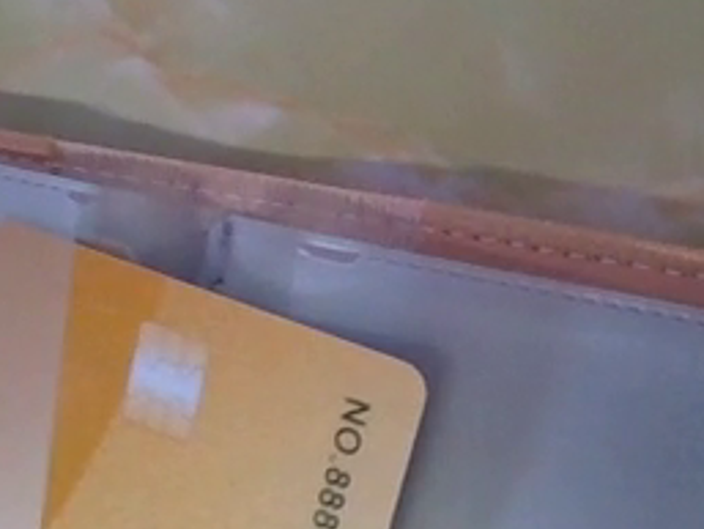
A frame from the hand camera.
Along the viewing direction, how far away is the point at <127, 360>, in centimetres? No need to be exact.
12 cm
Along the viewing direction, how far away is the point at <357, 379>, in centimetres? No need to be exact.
11 cm
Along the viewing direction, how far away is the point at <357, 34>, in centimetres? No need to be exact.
12 cm
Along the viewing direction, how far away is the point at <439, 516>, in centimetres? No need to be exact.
11 cm
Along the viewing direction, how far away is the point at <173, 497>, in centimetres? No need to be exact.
12 cm
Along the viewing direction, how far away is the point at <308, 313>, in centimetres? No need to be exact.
12 cm
